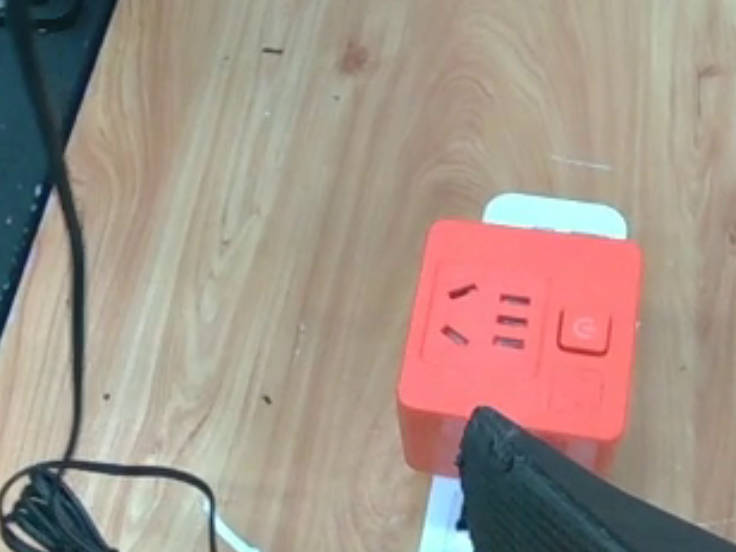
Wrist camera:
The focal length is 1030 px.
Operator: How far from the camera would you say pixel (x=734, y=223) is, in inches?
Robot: 15.7
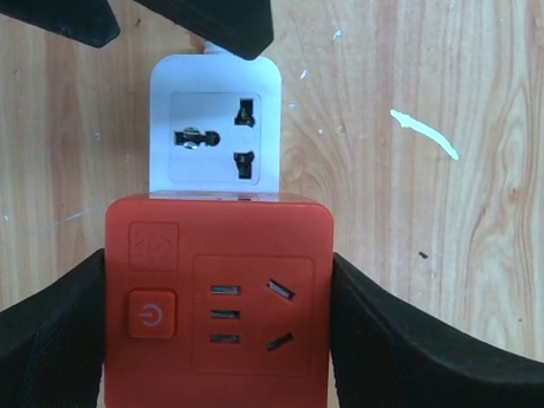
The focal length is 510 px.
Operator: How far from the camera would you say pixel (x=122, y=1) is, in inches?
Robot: 8.4
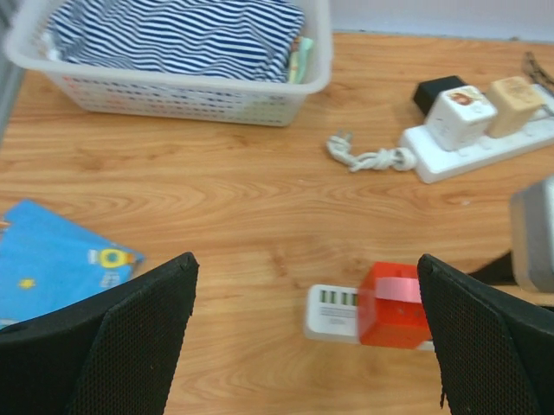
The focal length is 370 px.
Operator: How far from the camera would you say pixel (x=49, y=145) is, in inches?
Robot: 18.8
